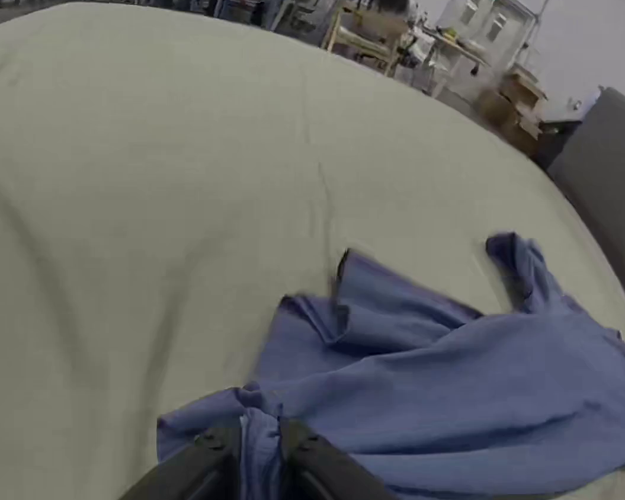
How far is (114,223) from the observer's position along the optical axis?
237 mm

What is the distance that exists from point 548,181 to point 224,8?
114.03 inches

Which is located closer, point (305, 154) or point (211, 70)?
point (305, 154)

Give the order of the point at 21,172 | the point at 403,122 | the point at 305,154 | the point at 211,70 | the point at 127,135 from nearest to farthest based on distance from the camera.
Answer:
the point at 21,172
the point at 127,135
the point at 305,154
the point at 211,70
the point at 403,122

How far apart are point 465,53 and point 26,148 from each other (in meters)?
3.206

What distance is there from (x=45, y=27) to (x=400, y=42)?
2682 millimetres

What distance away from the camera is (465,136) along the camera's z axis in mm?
905

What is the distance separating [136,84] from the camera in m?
0.415

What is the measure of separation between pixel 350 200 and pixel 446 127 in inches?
25.85

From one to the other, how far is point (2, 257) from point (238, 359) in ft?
0.635

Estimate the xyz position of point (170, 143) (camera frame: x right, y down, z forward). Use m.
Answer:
(-0.151, -0.120, 0.335)

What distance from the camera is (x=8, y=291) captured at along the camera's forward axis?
0.534 ft

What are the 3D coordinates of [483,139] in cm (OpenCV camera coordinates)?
(57.5, -36.9, 100.9)

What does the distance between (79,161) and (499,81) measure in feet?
22.961

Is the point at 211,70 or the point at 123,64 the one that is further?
the point at 211,70

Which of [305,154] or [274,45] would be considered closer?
[305,154]

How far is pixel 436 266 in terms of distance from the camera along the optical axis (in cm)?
36.7

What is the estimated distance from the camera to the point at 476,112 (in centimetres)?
528.8

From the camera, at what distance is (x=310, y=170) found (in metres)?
0.397

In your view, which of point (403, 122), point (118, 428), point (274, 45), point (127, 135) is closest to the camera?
point (118, 428)

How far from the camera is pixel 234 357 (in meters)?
0.205

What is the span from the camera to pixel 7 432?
11.1cm

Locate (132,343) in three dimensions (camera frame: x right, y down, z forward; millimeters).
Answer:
(-110, 58, 182)
